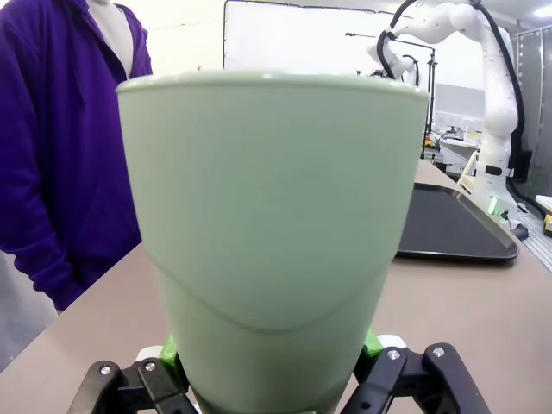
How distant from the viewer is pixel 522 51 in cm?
285.7

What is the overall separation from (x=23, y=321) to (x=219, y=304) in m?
2.000

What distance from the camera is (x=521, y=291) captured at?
0.295 m

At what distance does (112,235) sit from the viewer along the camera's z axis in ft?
1.689

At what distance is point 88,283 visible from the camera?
1.627 feet

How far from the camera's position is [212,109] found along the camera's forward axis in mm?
54

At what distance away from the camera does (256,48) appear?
3.160 m

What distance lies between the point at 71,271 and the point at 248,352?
0.529 m

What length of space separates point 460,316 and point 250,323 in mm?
291

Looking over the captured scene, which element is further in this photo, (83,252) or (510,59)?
(510,59)

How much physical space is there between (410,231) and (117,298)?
410 mm

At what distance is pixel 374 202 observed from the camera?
0.212 ft

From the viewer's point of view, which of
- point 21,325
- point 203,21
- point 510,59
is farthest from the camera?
point 203,21

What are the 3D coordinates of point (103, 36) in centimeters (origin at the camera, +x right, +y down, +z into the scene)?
(-31.5, -32.2, 45.4)

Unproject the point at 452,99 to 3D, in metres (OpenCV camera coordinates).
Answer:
(1.449, -0.903, 2.149)

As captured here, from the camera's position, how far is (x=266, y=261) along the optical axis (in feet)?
0.210

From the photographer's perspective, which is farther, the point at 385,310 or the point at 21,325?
the point at 21,325

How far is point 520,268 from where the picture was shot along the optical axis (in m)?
0.343

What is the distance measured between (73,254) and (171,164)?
21.07 inches

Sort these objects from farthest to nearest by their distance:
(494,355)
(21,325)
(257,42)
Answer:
(257,42) → (21,325) → (494,355)

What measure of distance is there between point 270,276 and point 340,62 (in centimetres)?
353.5

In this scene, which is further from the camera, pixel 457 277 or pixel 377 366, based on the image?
pixel 457 277

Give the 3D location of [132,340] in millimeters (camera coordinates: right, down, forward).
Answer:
(-123, 113, 237)
